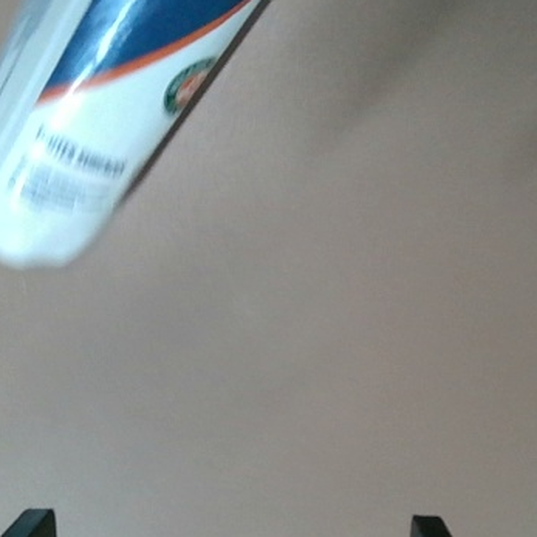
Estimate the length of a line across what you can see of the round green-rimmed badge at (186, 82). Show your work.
Real size ≈ 2.5 cm
Opposite edges: (166, 110), (204, 59)
Size in pixels = √((204 - 166)² + (110 - 59)²) = 64 px
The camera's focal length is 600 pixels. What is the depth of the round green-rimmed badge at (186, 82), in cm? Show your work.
Distance from the camera = focal length × real size / size in pixels = 600 × 2.5 / 64 = 23.4 cm
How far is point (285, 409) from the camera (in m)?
0.401
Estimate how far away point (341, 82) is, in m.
0.280
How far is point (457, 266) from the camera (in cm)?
32.6
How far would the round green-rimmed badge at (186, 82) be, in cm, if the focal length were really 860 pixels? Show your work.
Distance from the camera = focal length × real size / size in pixels = 860 × 2.5 / 64 = 33.6 cm
